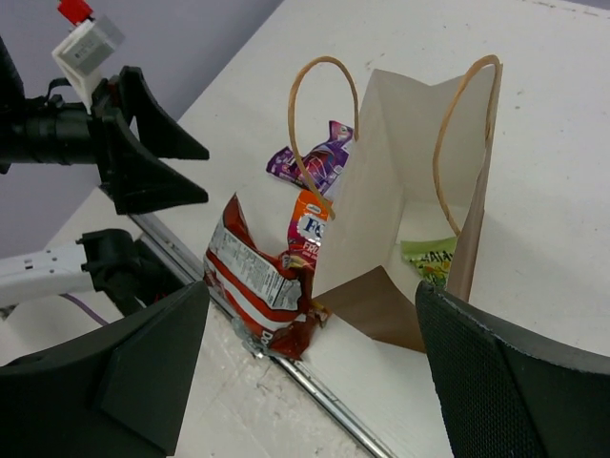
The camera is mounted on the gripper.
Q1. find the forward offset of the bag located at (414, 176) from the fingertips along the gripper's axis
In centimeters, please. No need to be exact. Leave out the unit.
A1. 28

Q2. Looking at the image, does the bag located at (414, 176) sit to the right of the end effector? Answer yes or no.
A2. Yes.

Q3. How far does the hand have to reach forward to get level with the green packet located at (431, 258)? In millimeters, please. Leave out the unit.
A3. 213

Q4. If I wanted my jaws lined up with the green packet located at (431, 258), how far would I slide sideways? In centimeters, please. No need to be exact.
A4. 16 to the right

